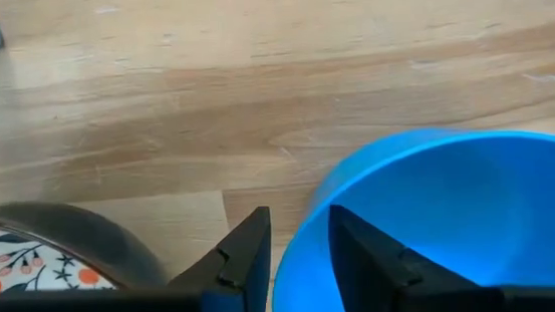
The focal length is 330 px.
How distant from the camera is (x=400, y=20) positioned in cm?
12.0

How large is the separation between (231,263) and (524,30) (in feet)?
0.427

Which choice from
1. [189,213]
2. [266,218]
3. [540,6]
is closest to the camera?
[266,218]

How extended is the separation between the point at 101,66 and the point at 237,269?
110 millimetres

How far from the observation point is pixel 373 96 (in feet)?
0.428

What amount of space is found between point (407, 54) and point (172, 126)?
0.098m

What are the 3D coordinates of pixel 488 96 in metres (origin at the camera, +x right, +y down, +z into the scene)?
(0.081, -0.023, 0.128)

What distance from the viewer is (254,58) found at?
12.8 cm

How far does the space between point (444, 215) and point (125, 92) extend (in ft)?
0.475

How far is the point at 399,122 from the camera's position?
0.438 ft

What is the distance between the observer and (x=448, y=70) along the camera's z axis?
0.410 ft

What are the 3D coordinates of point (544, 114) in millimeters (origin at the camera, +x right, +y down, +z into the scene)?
(104, -16, 130)

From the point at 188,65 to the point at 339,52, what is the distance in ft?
0.194

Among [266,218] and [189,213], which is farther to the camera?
[189,213]

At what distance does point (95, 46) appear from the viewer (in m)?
0.129

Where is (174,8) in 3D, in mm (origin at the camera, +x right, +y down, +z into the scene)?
(-39, -55, 122)

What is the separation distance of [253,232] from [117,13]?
0.100 m

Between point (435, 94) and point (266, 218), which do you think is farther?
point (435, 94)

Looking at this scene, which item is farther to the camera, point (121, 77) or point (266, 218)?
point (121, 77)

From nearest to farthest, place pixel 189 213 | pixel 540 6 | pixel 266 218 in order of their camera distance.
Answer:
1. pixel 266 218
2. pixel 540 6
3. pixel 189 213

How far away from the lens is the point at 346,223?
8.9 cm

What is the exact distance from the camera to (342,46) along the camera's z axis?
125 mm

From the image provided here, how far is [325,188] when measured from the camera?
4.99 inches
